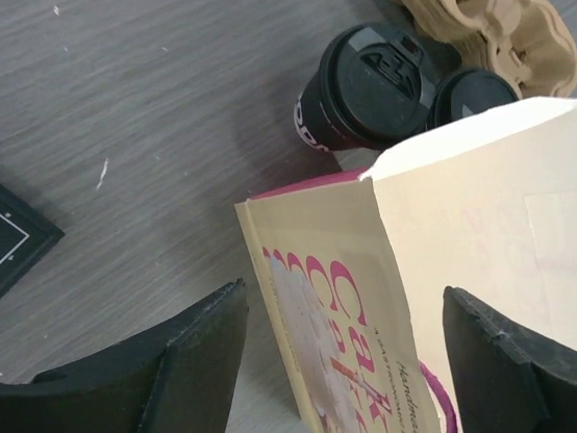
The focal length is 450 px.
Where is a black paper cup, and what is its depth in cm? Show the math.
Position in the image: (365, 102)
Opposite edges: (305, 87), (434, 87)
Apparent size = 434 - 305 = 129 px
Physical size ≈ 9.6 cm
Distance = focal length · physical size / apparent size = 450 · 9.6 / 129 = 33.5 cm
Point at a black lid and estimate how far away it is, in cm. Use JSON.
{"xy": [475, 92], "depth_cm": 35.1}
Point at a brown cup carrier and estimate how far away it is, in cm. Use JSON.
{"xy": [502, 25], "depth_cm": 41.2}
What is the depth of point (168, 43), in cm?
36.2
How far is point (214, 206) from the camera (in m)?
0.381
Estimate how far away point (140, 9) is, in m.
0.353
